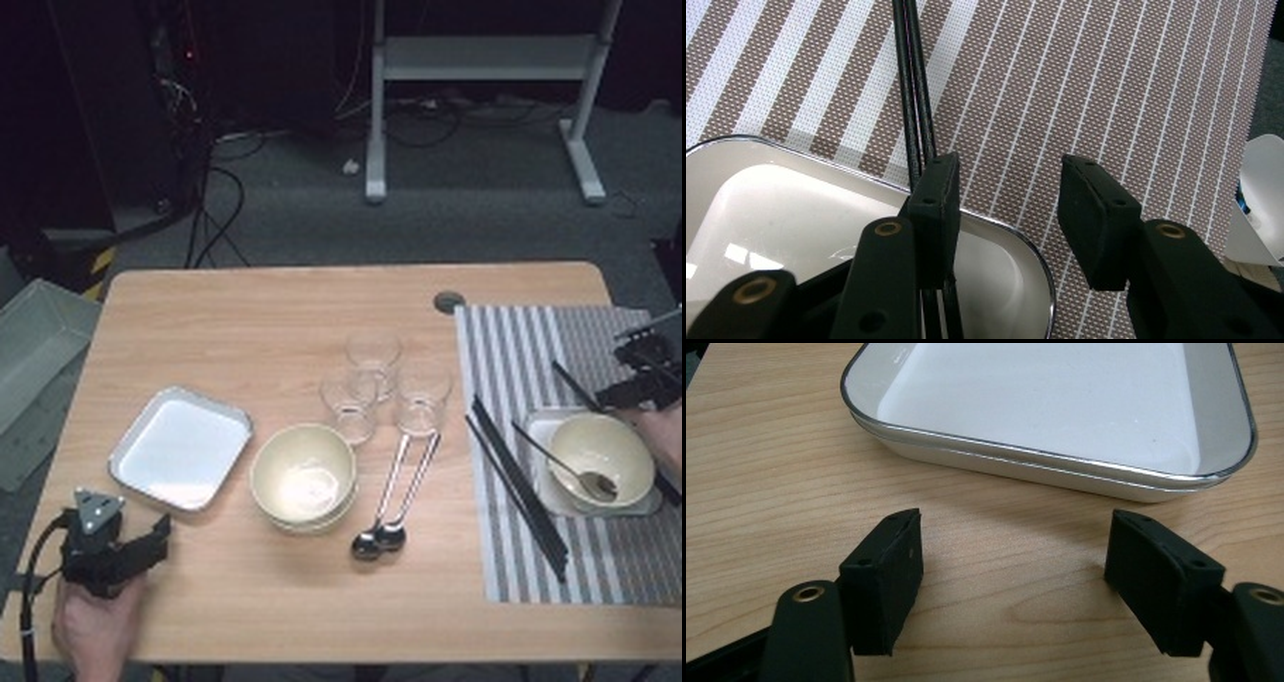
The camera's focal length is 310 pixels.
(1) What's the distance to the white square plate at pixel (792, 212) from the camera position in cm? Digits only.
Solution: 13
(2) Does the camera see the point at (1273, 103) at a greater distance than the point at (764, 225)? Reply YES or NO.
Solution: YES
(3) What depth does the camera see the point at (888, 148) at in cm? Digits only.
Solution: 13
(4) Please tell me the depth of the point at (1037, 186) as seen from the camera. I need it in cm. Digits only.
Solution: 13
